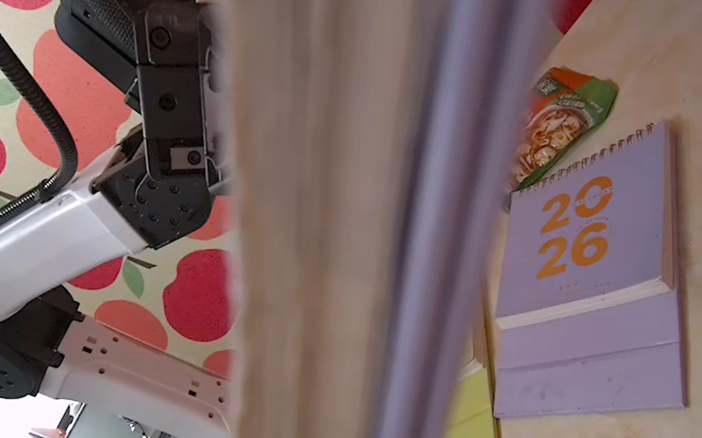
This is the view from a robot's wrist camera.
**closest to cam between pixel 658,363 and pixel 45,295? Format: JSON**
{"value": "pixel 658,363"}

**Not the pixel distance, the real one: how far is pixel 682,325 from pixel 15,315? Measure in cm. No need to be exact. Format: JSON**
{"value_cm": 50}

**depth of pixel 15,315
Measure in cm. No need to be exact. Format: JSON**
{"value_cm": 40}

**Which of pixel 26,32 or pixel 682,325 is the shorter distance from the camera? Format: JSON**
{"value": "pixel 682,325"}

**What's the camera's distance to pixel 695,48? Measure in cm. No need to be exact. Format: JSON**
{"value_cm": 47}

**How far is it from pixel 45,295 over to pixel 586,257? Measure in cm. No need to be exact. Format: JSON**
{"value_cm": 45}

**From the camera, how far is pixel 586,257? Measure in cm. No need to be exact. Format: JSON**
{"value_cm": 44}

